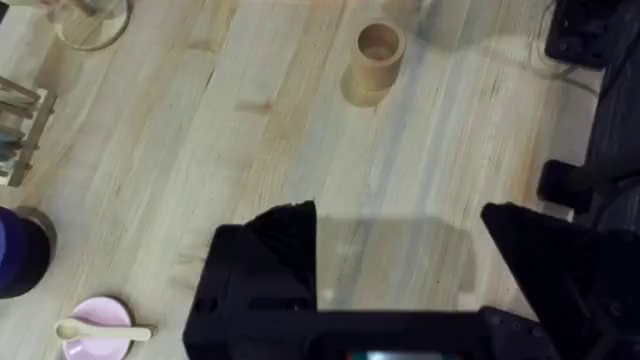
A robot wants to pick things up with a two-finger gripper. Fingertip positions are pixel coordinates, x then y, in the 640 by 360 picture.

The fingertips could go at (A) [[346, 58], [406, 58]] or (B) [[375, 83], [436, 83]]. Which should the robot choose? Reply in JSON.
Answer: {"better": "A", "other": "finger_hits_object"}

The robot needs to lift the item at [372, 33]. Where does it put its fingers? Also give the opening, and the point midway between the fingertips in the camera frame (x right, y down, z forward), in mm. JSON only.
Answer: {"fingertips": [[343, 51], [410, 59]], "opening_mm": 77, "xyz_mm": [68, -146, 414]}

